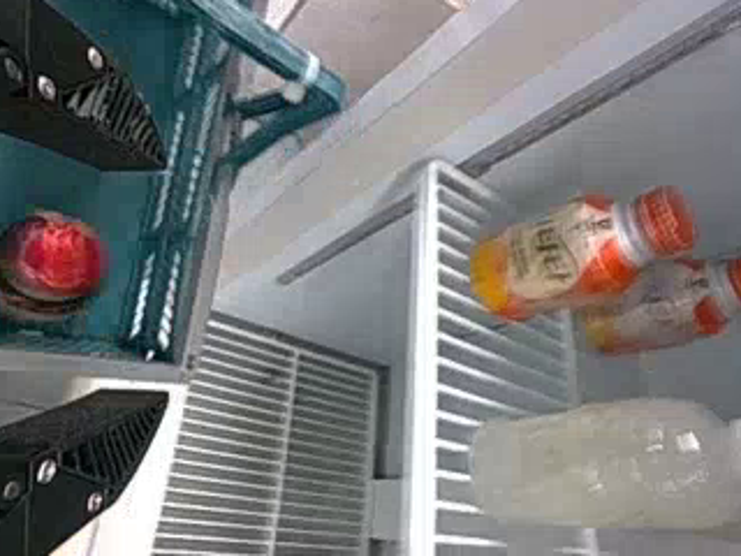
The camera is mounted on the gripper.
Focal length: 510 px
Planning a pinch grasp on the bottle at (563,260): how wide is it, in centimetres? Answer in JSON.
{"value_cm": 6.2}
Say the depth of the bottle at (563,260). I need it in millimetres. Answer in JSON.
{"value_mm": 308}
